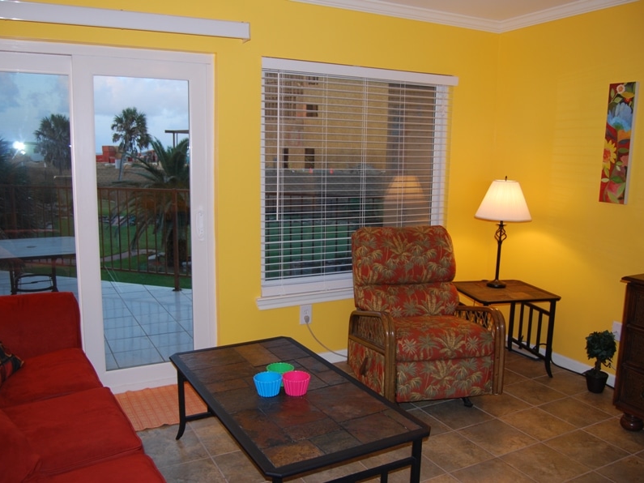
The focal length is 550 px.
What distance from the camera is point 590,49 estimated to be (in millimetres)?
3729

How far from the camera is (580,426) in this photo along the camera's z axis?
3171 mm

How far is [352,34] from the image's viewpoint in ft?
12.4

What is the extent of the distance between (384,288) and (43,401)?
2094 millimetres

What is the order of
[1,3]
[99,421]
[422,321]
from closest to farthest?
1. [99,421]
2. [1,3]
3. [422,321]

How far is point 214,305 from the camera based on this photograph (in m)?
3.64

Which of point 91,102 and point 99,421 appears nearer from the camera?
point 99,421

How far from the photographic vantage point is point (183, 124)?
3.43 meters

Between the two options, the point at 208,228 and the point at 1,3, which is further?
the point at 208,228

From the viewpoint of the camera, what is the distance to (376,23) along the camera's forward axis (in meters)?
3.85

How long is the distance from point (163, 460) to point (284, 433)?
1008 mm

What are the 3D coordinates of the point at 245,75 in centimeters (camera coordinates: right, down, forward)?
(-49, -105, 348)

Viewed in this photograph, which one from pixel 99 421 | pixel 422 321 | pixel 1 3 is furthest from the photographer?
pixel 422 321

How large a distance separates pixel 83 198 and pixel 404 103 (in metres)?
2.38

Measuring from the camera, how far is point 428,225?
424cm

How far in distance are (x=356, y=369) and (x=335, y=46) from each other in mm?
2167

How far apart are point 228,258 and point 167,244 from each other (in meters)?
0.40

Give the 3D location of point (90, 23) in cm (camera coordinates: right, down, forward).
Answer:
(-125, -118, 294)

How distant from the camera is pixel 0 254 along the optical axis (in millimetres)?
3088

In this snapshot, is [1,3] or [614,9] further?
[614,9]

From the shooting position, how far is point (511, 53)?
14.2 feet

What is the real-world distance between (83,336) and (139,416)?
609mm

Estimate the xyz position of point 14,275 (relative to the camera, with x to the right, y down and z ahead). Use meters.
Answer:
(-1.79, 0.20, 3.15)
